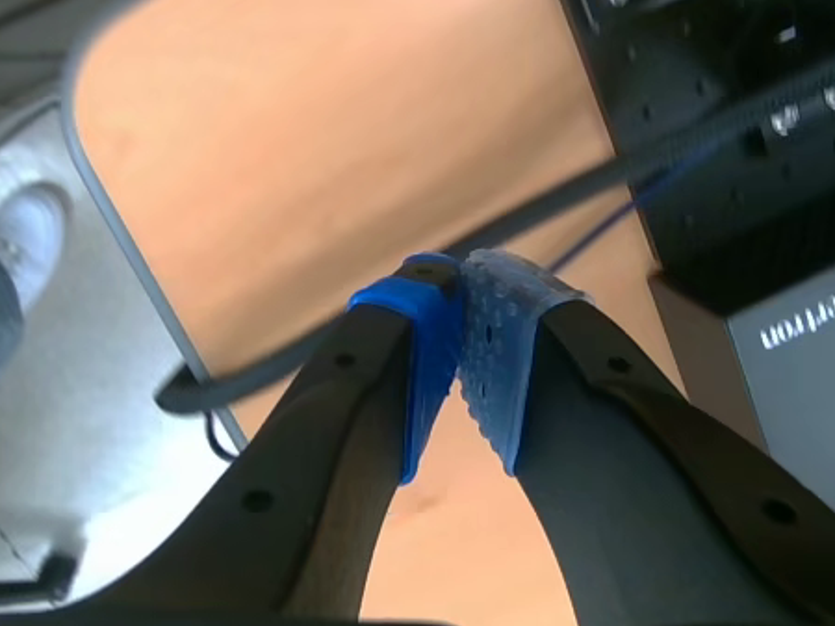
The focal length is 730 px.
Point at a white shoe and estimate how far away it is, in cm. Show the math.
Location: (23, 234)
Endpoints: (6, 271), (59, 192)
Apparent size = sqrt((59 - 6)**2 + (271 - 192)**2) = 95 px
Physical size ~ 13.2 cm
Depth = focal length * physical size / apparent size = 730 * 13.2 / 95 = 101.4 cm
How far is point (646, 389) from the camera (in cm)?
8.5
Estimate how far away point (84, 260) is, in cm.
108.1
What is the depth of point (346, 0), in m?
0.344
